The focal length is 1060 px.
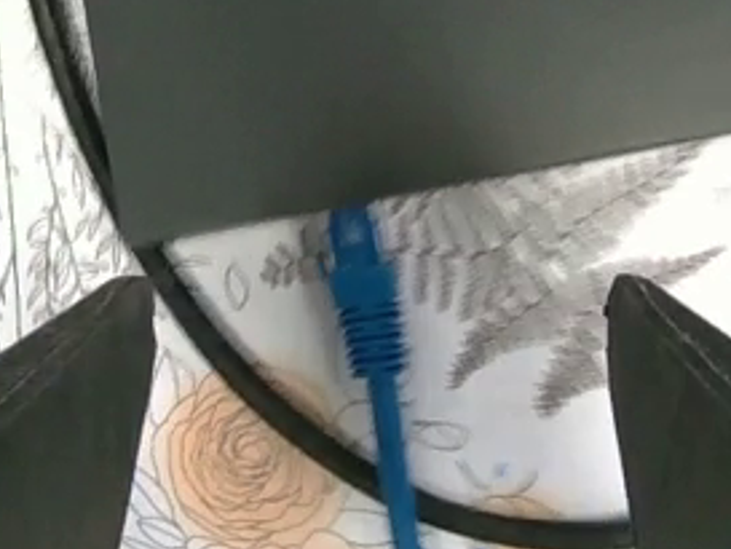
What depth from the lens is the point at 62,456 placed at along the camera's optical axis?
110 mm

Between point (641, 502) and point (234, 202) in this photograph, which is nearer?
point (641, 502)

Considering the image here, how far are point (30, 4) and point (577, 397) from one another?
5.69 inches

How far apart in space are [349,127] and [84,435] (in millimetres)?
93

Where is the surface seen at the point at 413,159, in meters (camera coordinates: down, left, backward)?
(-0.021, -0.009, -0.193)

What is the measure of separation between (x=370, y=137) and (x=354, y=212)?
0.052ft

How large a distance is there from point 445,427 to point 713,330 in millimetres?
105

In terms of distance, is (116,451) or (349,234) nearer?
(116,451)

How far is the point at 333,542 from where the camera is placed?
22.6 centimetres

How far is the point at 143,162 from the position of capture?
200 mm

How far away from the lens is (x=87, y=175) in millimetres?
228

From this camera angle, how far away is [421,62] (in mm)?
192

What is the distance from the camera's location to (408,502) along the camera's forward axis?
0.698ft

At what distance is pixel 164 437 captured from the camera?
0.229 meters

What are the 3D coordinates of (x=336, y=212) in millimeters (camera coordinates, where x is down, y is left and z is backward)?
(-12, 6, -202)

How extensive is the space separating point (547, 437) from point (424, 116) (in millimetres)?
72

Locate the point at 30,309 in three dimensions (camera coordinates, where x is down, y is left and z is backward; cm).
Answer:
(0.7, 7.3, -23.2)

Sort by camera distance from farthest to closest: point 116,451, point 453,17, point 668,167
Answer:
point 668,167 > point 453,17 > point 116,451

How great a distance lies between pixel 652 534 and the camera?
0.125 m

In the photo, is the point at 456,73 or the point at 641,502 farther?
the point at 456,73

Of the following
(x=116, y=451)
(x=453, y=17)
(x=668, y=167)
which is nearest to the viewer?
(x=116, y=451)

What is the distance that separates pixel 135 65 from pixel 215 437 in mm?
80

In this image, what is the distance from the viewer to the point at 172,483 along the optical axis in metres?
0.230
